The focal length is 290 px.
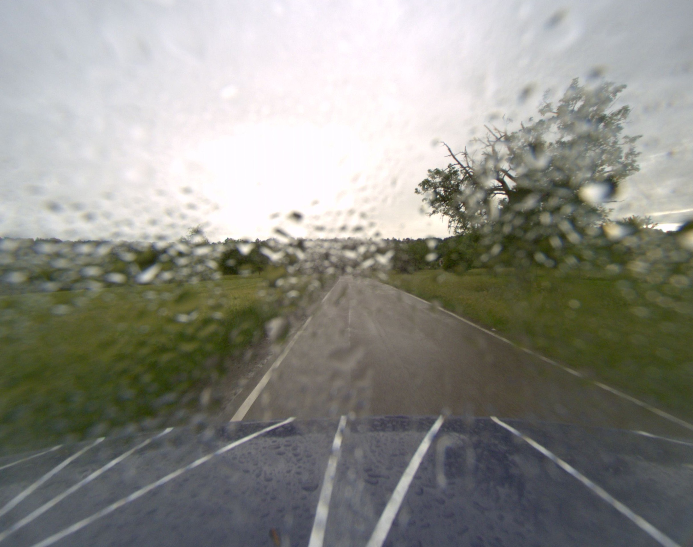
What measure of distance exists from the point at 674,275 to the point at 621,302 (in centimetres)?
1986

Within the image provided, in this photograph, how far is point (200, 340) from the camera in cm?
539

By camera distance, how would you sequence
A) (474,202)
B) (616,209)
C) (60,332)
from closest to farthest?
(60,332)
(616,209)
(474,202)

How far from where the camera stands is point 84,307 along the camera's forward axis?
12.2m

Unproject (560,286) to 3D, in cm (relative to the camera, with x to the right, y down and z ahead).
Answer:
(887, 55, 1214)

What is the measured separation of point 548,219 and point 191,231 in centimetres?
5224

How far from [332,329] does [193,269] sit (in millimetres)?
51368

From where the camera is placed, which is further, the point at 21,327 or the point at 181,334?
the point at 21,327

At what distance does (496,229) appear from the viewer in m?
15.1

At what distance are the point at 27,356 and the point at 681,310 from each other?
14943mm

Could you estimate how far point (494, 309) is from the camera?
26.4 ft

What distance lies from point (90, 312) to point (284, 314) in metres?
7.15

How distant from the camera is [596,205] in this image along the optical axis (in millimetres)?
11160

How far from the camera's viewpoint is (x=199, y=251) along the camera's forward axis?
51.3 m

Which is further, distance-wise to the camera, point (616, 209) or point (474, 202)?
point (474, 202)

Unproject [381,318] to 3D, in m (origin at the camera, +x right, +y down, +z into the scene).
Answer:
(1.01, 1.33, 8.57)

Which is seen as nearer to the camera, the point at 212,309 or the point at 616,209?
the point at 212,309

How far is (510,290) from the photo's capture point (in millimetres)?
12478

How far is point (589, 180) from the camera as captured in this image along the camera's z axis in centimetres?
1244

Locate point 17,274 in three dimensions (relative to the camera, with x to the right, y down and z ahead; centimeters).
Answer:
(-4210, 19, 3711)

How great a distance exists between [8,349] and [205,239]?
4961cm

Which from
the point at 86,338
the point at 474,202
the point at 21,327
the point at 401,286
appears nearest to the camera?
the point at 86,338

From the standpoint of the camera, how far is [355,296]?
14.8 meters
